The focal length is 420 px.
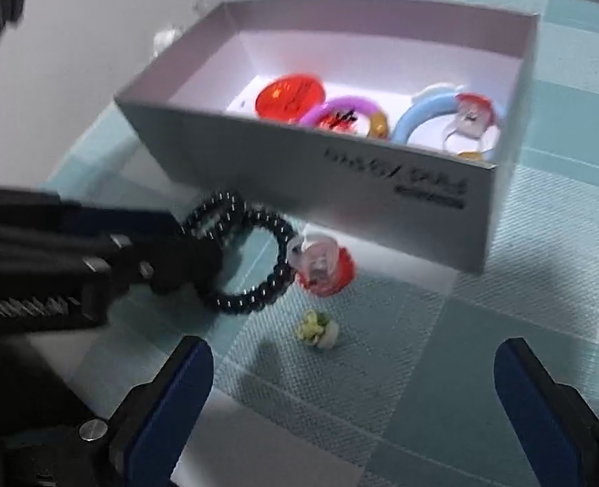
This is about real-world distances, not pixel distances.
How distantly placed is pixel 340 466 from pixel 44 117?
3.448ft

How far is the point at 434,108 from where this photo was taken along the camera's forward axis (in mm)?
193

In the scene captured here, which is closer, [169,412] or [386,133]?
[169,412]

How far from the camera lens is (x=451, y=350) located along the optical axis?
0.14m

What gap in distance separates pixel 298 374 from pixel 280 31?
187mm

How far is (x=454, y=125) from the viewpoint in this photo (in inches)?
7.38

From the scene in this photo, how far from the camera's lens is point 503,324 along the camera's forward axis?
137mm

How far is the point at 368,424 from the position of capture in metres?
0.14

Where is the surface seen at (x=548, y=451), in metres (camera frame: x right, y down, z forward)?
(0.050, 0.044, 0.068)

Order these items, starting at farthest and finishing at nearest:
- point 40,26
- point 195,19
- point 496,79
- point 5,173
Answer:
point 195,19
point 5,173
point 40,26
point 496,79

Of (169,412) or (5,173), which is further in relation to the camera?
(5,173)

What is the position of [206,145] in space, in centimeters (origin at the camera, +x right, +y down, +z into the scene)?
(-4.1, -4.2, 17.6)

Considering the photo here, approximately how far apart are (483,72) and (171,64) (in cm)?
16.4

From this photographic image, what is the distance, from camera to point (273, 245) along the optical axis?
188 mm

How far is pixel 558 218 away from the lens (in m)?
0.15

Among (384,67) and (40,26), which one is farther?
(40,26)

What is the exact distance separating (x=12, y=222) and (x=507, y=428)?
20.8cm

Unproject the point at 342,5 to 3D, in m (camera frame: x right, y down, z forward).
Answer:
(0.019, -0.121, 0.187)

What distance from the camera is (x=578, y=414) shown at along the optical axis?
0.07m

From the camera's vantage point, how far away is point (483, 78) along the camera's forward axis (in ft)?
0.58

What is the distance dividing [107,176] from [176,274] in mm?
144

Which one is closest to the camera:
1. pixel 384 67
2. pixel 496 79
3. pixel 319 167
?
pixel 319 167

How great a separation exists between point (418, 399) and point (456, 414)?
0.047 feet
